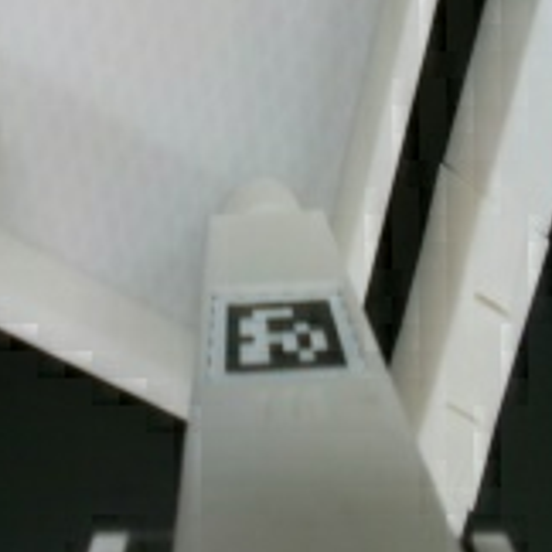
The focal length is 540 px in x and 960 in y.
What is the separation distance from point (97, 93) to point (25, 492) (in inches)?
3.24

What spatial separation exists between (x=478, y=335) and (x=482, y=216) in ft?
0.065

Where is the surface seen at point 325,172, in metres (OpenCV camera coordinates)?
(0.016, -0.019, 0.174)

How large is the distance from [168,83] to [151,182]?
18 millimetres

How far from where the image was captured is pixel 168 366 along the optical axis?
0.501ft

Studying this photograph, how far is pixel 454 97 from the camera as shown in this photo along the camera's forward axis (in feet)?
0.579

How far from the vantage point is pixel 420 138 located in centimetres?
17.7

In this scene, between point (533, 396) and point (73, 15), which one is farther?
point (533, 396)

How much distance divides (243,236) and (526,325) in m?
0.112

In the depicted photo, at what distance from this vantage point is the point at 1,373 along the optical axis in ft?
0.576

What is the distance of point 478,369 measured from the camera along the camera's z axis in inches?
6.27

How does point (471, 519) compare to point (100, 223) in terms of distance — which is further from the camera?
point (471, 519)

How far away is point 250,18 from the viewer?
164 millimetres

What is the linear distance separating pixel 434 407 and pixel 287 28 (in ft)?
0.256

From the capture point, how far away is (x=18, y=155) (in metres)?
0.163

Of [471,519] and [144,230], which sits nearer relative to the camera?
[144,230]

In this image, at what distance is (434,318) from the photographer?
16.7 centimetres

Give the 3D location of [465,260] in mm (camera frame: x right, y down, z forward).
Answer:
(54, -2, 156)

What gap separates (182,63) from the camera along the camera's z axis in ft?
0.538

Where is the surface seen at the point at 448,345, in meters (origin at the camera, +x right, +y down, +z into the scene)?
(0.050, 0.011, 0.158)

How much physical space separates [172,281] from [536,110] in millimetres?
110
